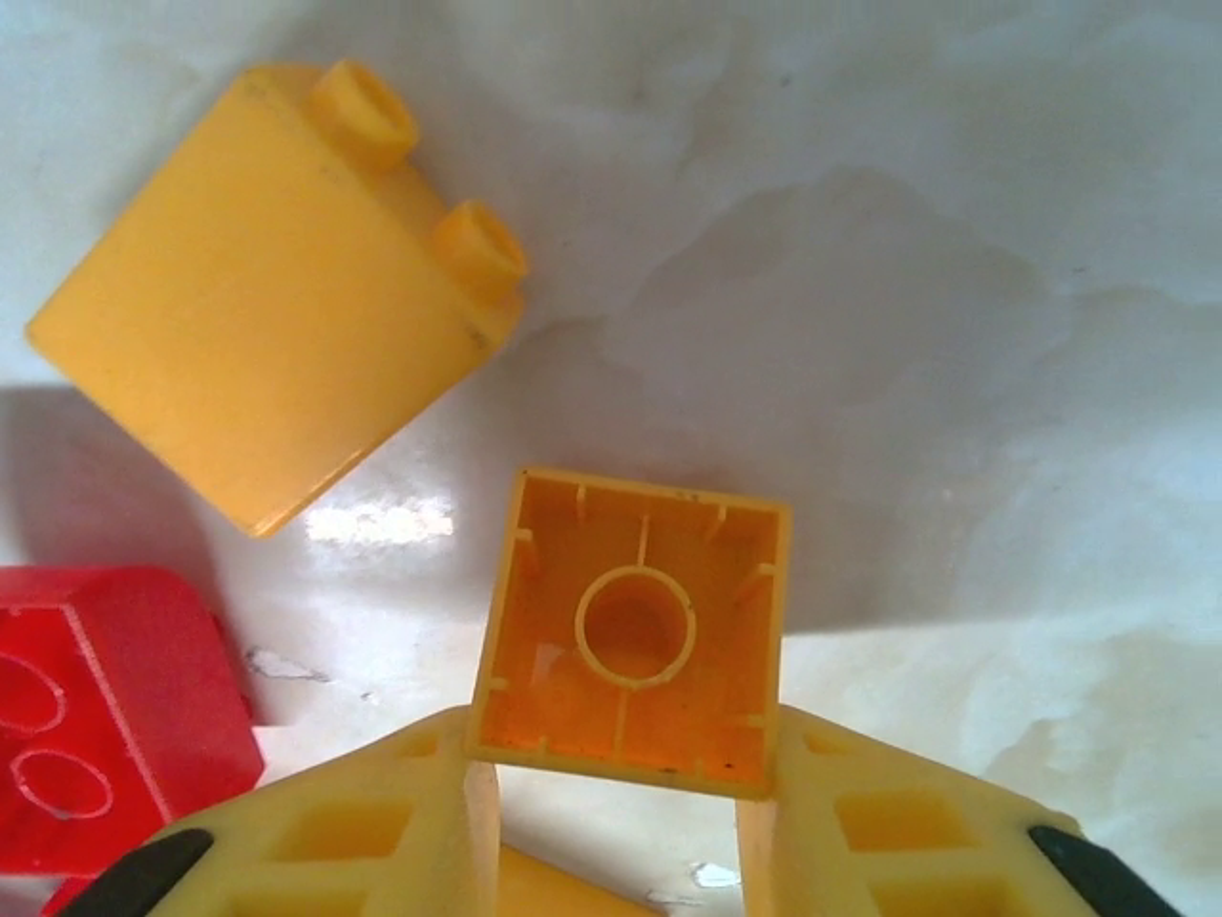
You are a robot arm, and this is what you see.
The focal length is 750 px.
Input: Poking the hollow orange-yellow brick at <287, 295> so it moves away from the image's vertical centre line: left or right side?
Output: right
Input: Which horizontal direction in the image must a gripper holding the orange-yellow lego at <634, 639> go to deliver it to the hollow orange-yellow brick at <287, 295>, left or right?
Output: left
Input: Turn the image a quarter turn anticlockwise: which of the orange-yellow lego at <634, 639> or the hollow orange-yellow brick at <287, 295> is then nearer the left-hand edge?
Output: the hollow orange-yellow brick
